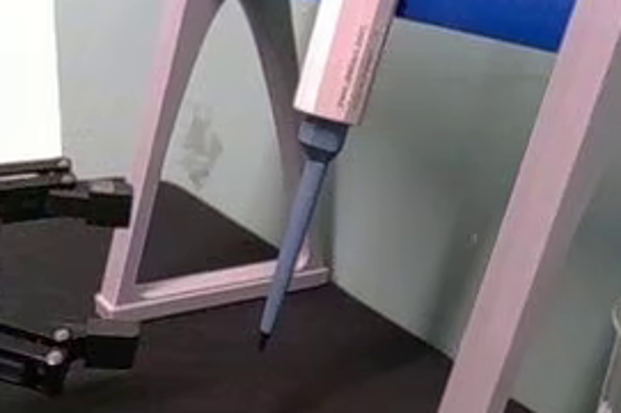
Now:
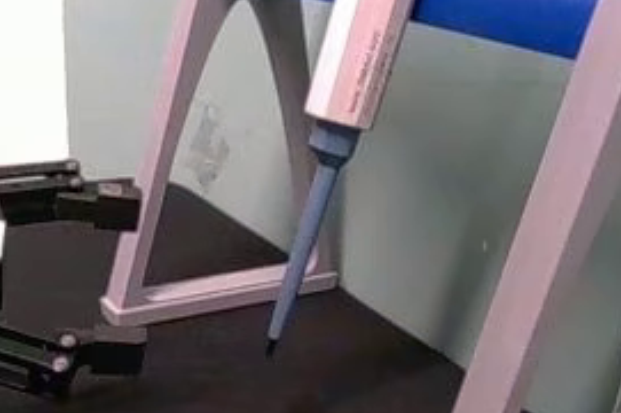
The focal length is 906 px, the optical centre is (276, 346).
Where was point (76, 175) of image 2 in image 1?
[68, 172]
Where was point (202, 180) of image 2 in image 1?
[194, 177]
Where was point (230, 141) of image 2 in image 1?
[222, 139]
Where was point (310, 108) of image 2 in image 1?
[299, 104]
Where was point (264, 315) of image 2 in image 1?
[256, 310]
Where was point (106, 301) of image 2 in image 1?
[100, 298]
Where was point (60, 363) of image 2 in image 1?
[54, 357]
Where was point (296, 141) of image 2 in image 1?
[287, 137]
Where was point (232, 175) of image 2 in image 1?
[224, 172]
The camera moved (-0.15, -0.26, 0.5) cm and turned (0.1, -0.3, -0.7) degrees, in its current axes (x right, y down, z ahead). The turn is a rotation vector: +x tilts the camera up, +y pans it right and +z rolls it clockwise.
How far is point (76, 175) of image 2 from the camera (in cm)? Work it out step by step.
Match in image 1: (68, 172)
Lens distortion: small
Corrected for the turn = (68, 172) rotated by (-0.1, 0.3, 0.7) degrees = (75, 171)
Shift in y = 171 - 175 = -4 px, too small to triangulate
Estimated depth ~ 36.2 cm
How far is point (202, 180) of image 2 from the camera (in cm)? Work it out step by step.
Match in image 1: (194, 177)
Lens distortion: small
Corrected for the turn = (194, 177) rotated by (-0.1, 0.3, 0.7) degrees = (201, 178)
Shift in y = 178 - 180 = -2 px, too small to triangulate
Estimated depth ~ 78.9 cm
